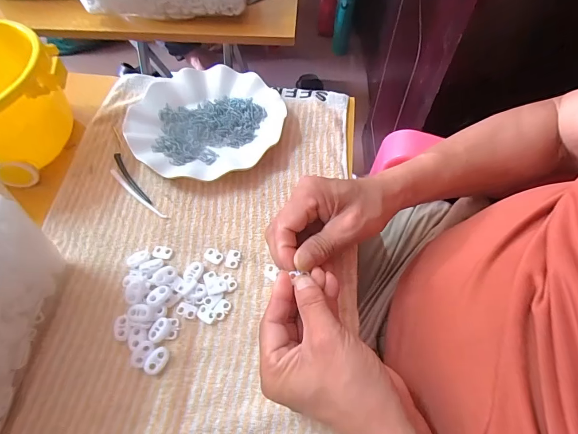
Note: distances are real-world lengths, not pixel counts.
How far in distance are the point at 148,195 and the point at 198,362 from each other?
0.192 meters

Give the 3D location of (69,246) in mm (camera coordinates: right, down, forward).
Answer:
(-223, 30, 345)

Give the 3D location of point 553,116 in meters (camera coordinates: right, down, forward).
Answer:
(0.270, -0.102, 0.347)

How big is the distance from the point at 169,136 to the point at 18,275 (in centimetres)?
21.6

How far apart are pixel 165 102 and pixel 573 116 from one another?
449mm

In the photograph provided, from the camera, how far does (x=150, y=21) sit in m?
0.553

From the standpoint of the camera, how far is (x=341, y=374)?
0.700 ft

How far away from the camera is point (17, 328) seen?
26.9 centimetres

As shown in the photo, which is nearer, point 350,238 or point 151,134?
point 350,238

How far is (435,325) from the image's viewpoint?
0.258m

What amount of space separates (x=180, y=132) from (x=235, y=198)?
4.63 inches

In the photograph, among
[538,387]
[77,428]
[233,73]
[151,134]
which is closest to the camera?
[538,387]

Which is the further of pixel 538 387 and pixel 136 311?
pixel 136 311

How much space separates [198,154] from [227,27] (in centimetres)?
28.5

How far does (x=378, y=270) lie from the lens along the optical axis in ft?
1.331

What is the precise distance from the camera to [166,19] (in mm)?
556

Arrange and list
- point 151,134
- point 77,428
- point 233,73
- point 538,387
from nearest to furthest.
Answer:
point 538,387 → point 77,428 → point 151,134 → point 233,73

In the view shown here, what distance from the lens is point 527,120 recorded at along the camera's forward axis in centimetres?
35.2

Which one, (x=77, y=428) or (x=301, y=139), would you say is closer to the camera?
(x=77, y=428)

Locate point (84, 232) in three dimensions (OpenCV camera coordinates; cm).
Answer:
(-21.2, 1.6, 35.3)

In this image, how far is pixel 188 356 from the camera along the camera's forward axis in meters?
0.293

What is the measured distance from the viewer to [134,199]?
37.4cm

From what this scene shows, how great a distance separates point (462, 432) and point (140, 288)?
0.273 m
